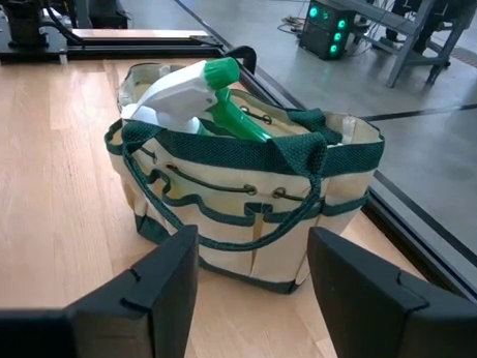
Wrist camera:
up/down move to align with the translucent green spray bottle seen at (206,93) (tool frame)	37 millimetres up
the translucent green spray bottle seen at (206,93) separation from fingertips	126 millimetres
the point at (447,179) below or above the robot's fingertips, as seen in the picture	above
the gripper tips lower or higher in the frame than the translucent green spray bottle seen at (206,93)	lower
